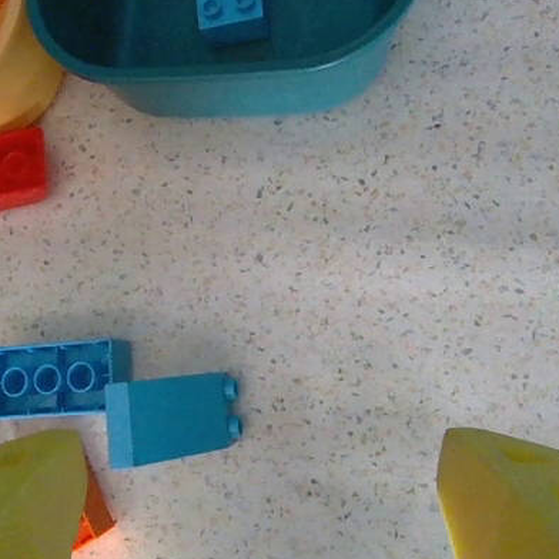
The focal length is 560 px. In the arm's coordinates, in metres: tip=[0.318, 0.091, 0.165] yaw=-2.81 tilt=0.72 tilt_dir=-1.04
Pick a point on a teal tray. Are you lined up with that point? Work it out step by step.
Teal tray: pixel (221, 84)
Going straight down, the gripper lands at: (321, 412)
Gap right in the image ≈ -0.029 m
Gap up in the image ≈ 0.126 m
Image right, in the arm's axes = (cos(yaw), sin(yaw)) = (cos(-2.81), sin(-2.81)) = (-0.946, -0.326)
Image up, in the arm's axes = (-sin(yaw), cos(yaw)) = (0.326, -0.946)
Move = gap right · image right + gap up · image up = -0.029 · (-0.946, -0.326) + 0.126 · (0.326, -0.946) = (0.069, -0.110) m
Target = tip + move = (0.318, 0.091) + (0.069, -0.110) = (0.387, -0.019) m
Length of the move = √(0.069² + (-0.110)²) = 0.130 m
Lined up (within 0.02 m)? 0.130 ≥ 0.02, so no
